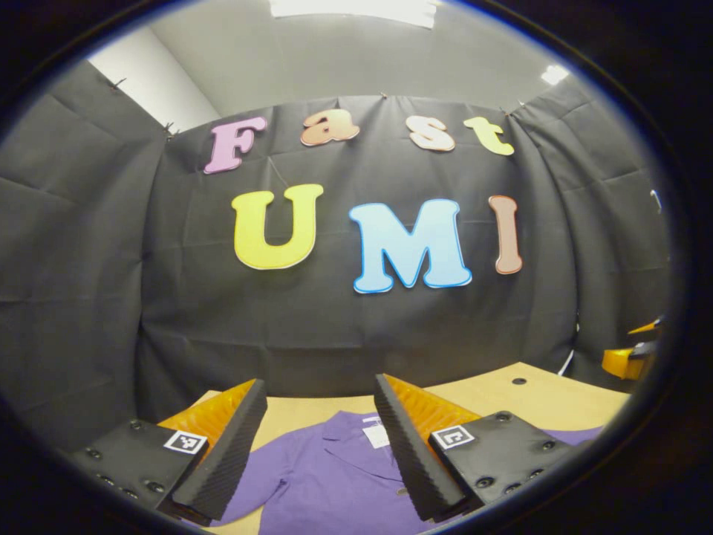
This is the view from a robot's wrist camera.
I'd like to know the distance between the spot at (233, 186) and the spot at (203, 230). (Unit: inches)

I get 10.2 inches.

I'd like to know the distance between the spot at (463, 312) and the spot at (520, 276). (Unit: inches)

I get 12.6 inches.

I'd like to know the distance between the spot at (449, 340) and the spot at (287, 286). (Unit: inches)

I get 24.7 inches.

